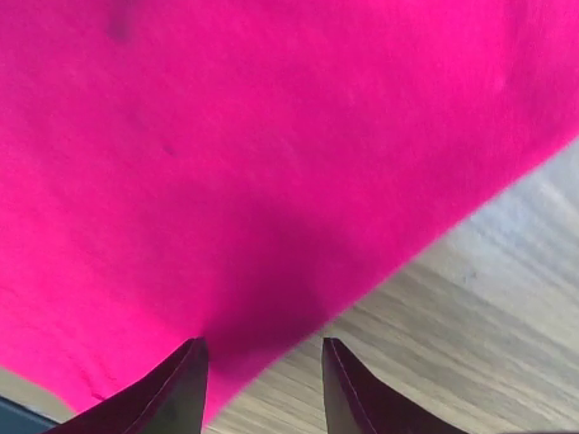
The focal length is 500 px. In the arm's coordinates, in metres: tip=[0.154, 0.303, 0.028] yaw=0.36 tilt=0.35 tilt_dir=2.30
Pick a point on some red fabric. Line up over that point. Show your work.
Red fabric: pixel (128, 165)
Spot straight below the gripper: (267, 330)
Gap right in the image ~ -0.035 m
Gap up in the image ~ 0.054 m
Image right, in the arm's axes = (cos(yaw), sin(yaw)) = (cos(0.36), sin(0.36)) = (0.936, 0.352)
Image up, in the arm's axes = (-sin(yaw), cos(yaw)) = (-0.352, 0.936)
Move = gap right * image right + gap up * image up = -0.035 * (0.936, 0.352) + 0.054 * (-0.352, 0.936) = (-0.052, 0.038) m
New position = tip + move = (0.154, 0.303) + (-0.052, 0.038) = (0.102, 0.341) m
Distance to move = sqrt((-0.052)**2 + 0.038**2) = 0.064 m
Lined up before moving (within 0.02 m)? 0.064 >= 0.02, so no
